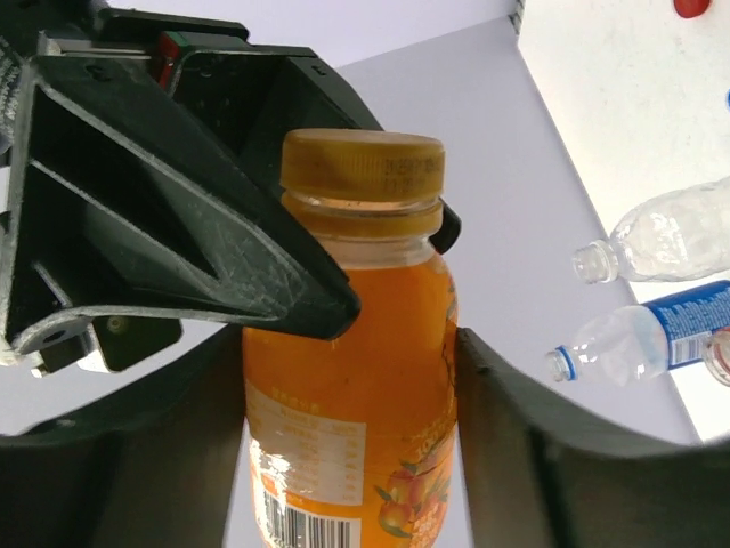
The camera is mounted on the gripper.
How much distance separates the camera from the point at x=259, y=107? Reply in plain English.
Looks like 16.3 centimetres.
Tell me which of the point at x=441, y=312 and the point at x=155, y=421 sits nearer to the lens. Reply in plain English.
The point at x=155, y=421 is the nearer one.
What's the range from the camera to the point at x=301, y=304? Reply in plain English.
10.3 centimetres or so.
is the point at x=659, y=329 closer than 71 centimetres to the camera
Yes.
